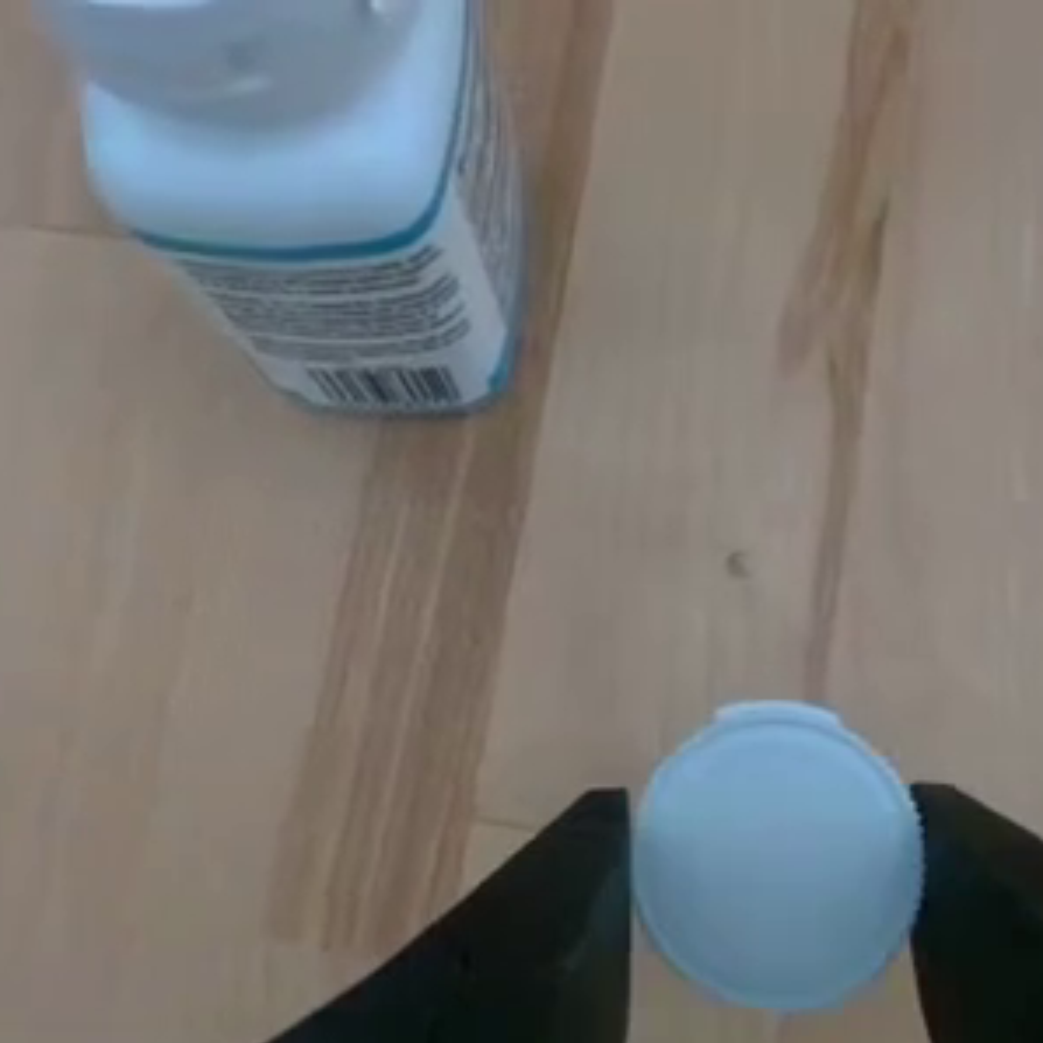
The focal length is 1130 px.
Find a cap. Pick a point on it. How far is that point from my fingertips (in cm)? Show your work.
Where the fingertips would meet: at (761, 826), depth: about 10.9 cm
Cap: at (775, 824), depth: about 9.8 cm
Ahead = object depth - fingertip depth = 9.8 - 10.9 = -1.1 cm
Right of the fingertips: about 0.0 cm
Down from the fingertips: about -0.2 cm
Total distance = sqrt(ahead^2 + right^2 + down^2) = sqrt((-1.1)^2 + 0.0^2 + (-0.2)^2) = 1.1 cm
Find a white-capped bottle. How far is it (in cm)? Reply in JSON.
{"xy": [292, 120], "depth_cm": 10.6}
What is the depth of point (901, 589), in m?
0.165
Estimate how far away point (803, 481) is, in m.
0.167
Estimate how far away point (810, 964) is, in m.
0.097
